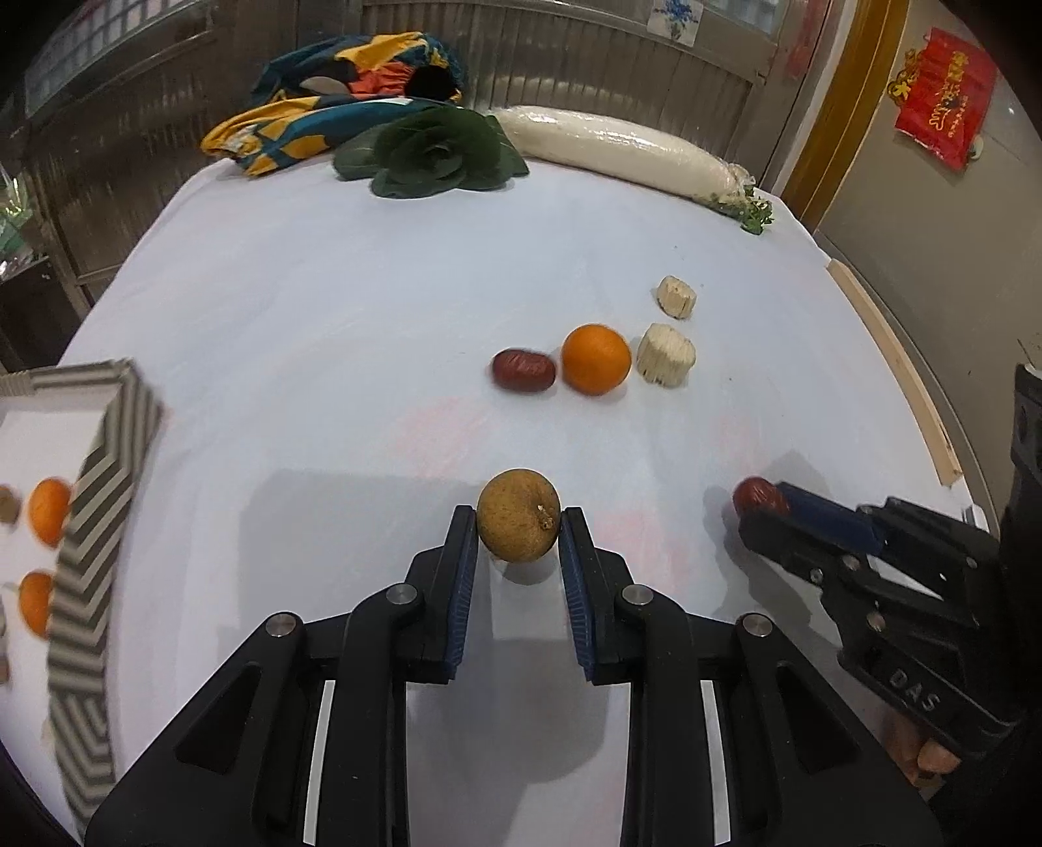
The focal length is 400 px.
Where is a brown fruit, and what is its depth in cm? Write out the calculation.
Position in the image: (529, 372)
Opposite edges: (491, 366), (555, 376)
Size in the image = √((555 − 491)² + (376 − 366)²) = 65 px
Real size ≈ 2.9 cm
Distance from the camera = focal length × real size / size in the image = 400 × 2.9 / 65 = 17.8 cm
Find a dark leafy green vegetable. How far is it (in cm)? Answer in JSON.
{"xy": [432, 151], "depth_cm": 28.6}
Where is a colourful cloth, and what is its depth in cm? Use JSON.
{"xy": [291, 122], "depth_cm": 27.3}
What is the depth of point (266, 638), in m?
0.06
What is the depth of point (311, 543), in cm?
12.9
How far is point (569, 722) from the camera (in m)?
0.11
